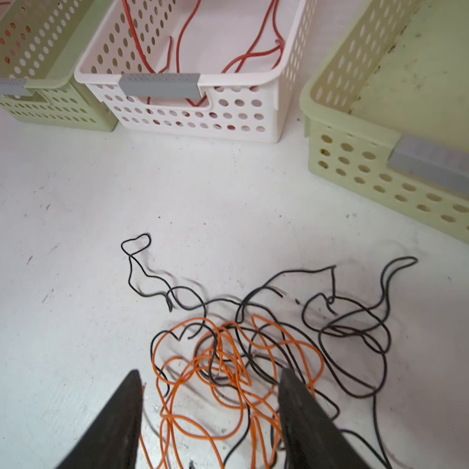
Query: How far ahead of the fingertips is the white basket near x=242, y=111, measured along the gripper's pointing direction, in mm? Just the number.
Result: 189
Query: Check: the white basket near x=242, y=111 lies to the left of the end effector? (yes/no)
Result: no
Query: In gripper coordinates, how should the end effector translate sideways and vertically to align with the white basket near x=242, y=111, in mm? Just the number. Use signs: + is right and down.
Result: 35, -73
